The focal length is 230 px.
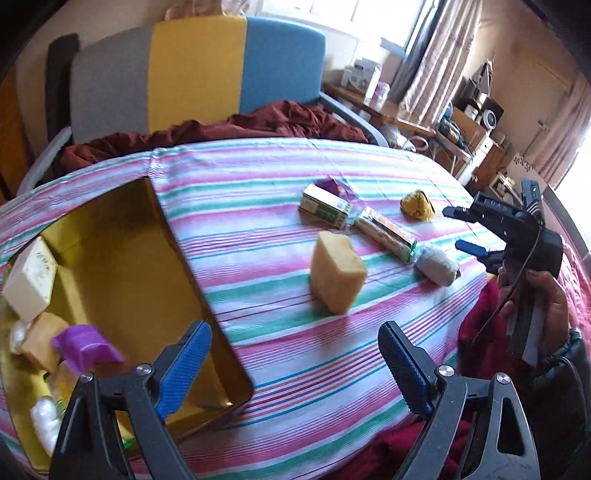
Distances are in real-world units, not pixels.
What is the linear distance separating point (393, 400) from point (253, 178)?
36.8 cm

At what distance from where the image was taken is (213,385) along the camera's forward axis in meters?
0.171

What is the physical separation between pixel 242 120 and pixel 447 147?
1.619 m

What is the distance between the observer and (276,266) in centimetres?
26.1

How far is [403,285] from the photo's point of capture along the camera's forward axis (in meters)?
0.287

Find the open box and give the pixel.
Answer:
(110, 236)

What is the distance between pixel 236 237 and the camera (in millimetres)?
273

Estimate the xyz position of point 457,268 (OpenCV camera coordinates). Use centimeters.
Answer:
(24.4, 1.6, 27.4)

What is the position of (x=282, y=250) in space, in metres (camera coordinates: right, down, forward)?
(-0.014, -0.010, 0.278)

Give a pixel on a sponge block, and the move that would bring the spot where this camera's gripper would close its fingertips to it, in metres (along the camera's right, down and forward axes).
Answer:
(338, 275), offset (0.039, -0.019, 0.068)

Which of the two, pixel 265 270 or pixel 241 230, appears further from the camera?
pixel 241 230

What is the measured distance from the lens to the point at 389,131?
99.0 centimetres

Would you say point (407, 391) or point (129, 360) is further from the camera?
point (129, 360)

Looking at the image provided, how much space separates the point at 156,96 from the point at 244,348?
0.932m

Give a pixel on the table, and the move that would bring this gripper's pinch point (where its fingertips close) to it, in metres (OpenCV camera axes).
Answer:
(295, 177), offset (0.003, -0.174, 0.247)

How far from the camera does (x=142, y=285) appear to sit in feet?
0.677

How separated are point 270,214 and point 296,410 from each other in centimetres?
24.4

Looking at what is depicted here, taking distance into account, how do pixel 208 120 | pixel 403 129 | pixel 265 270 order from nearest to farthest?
1. pixel 265 270
2. pixel 208 120
3. pixel 403 129

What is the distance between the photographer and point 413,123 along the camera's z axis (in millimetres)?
956

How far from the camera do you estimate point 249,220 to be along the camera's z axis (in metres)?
0.295
